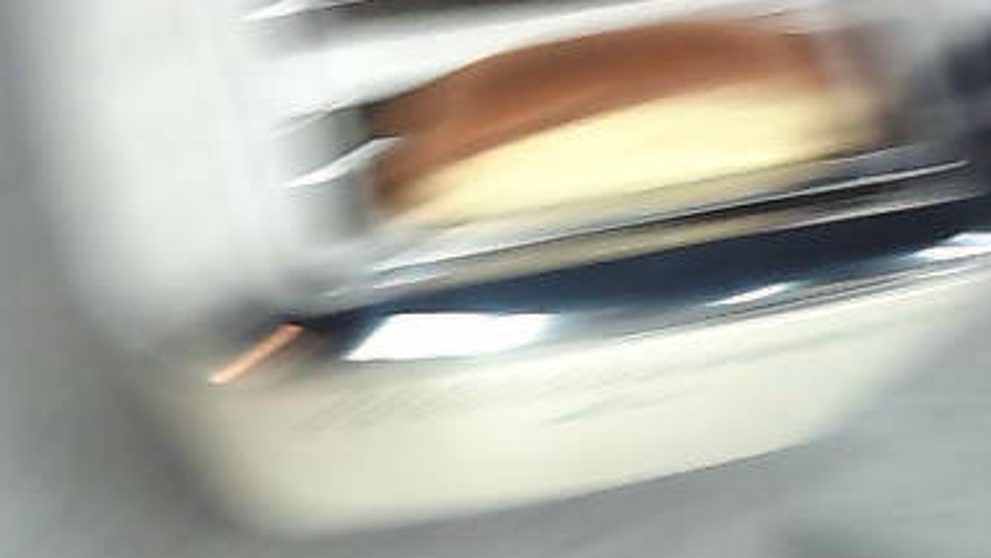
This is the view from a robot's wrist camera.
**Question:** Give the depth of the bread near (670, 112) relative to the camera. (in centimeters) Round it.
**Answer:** 27 cm

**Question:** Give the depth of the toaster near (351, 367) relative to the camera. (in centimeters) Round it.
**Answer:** 26 cm

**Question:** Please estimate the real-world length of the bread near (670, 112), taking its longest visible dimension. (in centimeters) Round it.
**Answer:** 12 cm

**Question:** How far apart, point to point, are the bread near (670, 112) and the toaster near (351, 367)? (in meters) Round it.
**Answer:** 0.09 m

